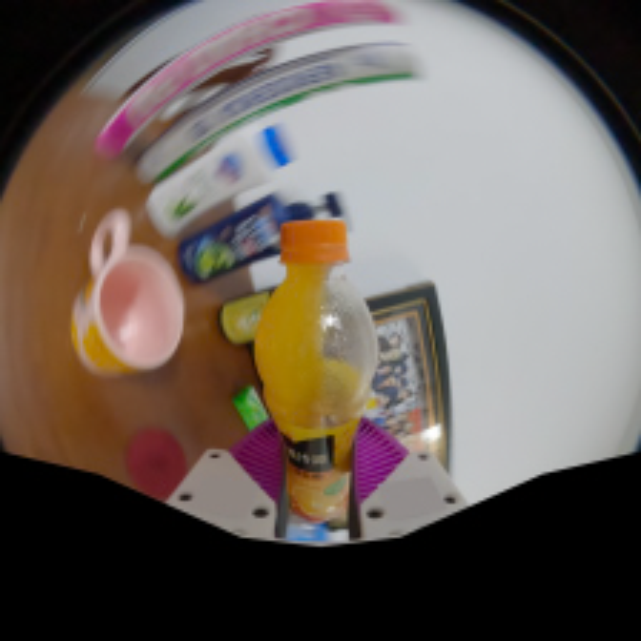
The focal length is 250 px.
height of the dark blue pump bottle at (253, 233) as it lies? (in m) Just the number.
0.233
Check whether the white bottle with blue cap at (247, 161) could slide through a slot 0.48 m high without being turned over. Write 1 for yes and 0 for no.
1
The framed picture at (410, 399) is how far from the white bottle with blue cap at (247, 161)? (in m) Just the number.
0.481
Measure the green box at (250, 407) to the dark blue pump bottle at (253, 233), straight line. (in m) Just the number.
0.269
